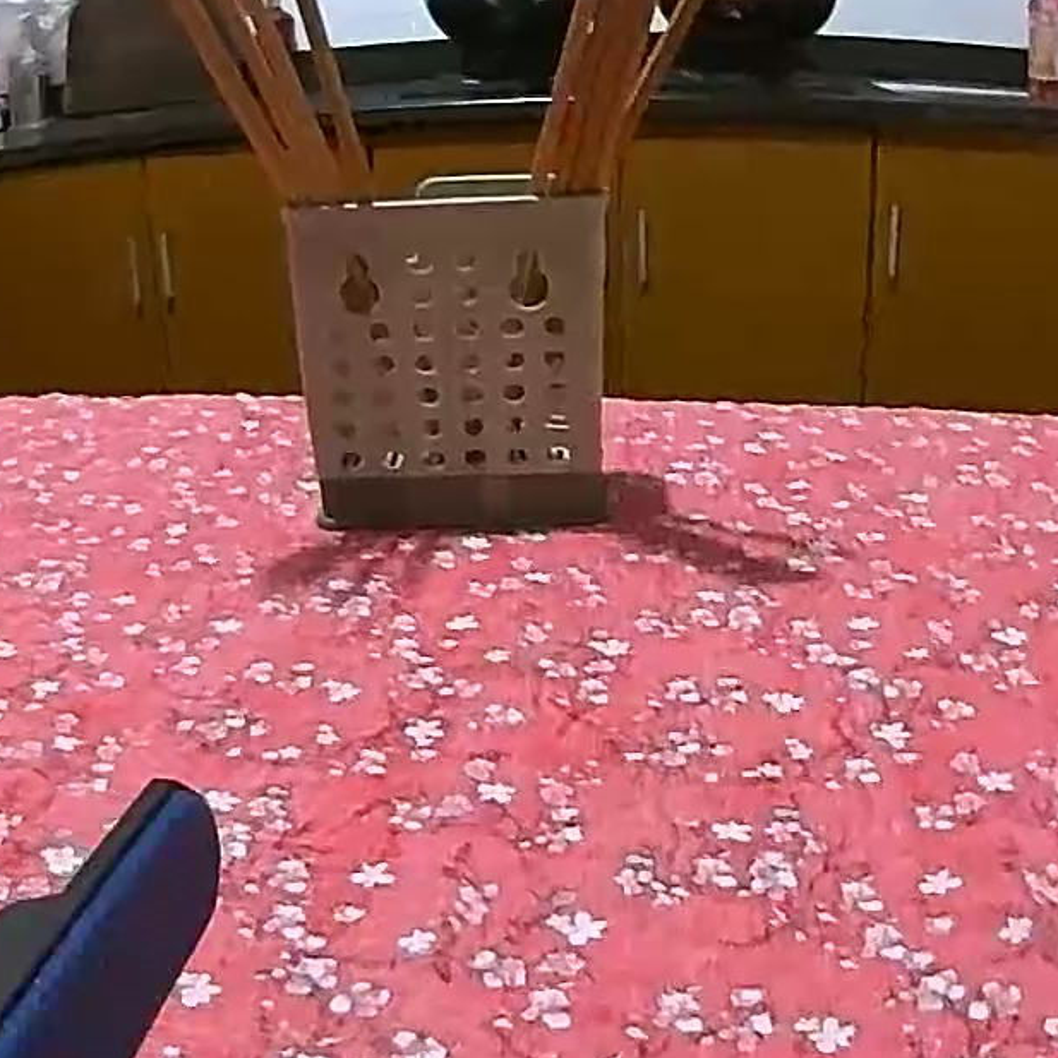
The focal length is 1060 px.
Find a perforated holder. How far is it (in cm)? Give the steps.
Position in the image: (448, 311)
Opposite edges: (299, 354), (602, 350)
Size in the image = √((602 − 299)² + (354 − 350)²) = 303 px
Real size ≈ 13.0 cm
Distance = focal length × real size ÷ size in the image = 1060 × 13.0 ÷ 303 = 45.5 cm
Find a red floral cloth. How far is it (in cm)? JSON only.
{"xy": [657, 1024], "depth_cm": 22.1}
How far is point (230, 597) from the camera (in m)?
0.397
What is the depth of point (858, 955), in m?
0.240
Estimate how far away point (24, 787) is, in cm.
27.9
